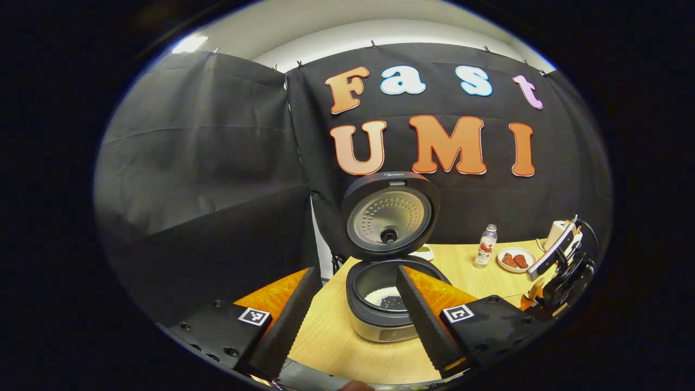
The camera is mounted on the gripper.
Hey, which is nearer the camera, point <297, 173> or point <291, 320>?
Point <291, 320>.
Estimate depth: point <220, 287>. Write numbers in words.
Nineteen inches.
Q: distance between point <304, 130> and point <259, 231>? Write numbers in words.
Twenty-nine inches.
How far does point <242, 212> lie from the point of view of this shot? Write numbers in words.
Twenty-six inches.
